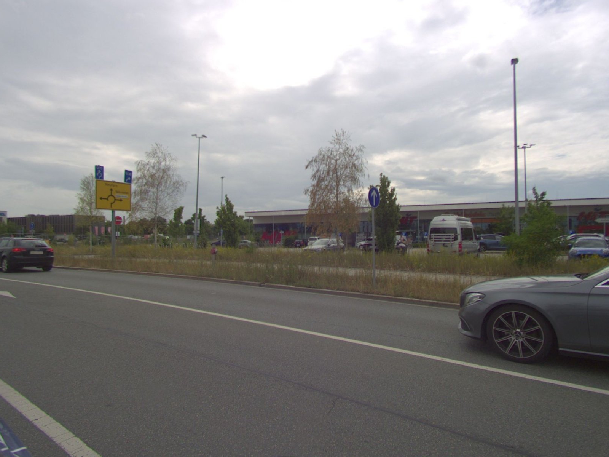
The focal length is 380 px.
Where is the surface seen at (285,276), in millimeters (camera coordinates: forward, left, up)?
(13580, 690, -1656)

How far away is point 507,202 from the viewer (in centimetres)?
5497

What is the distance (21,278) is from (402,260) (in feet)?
47.5

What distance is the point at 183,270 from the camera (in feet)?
45.8

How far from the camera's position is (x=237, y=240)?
30344mm

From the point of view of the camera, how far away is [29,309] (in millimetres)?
7565

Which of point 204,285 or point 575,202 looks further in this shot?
point 575,202

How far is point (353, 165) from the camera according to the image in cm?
1774

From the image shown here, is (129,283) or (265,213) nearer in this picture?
(129,283)

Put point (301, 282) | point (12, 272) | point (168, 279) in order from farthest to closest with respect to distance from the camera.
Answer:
point (12, 272) → point (168, 279) → point (301, 282)

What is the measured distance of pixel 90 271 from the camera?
53.4 feet

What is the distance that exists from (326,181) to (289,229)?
54.8 meters

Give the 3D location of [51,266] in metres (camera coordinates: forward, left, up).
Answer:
(15.25, 10.42, -1.52)

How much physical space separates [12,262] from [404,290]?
14.9 m

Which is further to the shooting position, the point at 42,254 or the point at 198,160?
the point at 198,160

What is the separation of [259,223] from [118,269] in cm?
5987

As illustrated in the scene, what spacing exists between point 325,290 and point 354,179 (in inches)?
401

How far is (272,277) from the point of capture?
1211 cm

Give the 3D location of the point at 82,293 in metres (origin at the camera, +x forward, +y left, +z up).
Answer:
(9.64, 5.76, -1.63)

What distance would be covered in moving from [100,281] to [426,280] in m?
10.5

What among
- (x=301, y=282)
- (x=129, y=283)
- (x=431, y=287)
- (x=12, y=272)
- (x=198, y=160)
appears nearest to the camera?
(x=431, y=287)

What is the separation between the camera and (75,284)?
37.9ft

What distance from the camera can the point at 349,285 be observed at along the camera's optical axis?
409 inches
